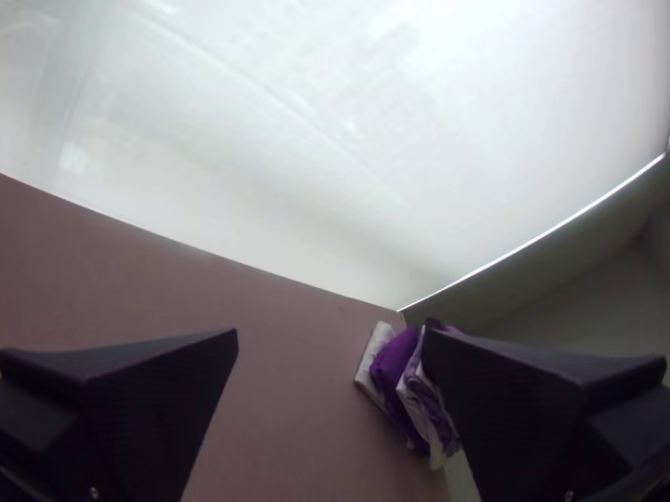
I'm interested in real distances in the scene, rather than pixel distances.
Operator: For the log: distance between the spot at (599, 284) and the spot at (66, 143)? Reply in plain English.
Robot: Best guess: 237 centimeters.
Operator: Which is farther away in this picture, the spot at (115, 153) or the spot at (151, 74)? Reply in plain English.
Robot: The spot at (115, 153), I'd say.
Operator: Is distance camera to the spot at (517, 92) smaller than 40 centimeters? Return a boolean.
Robot: false
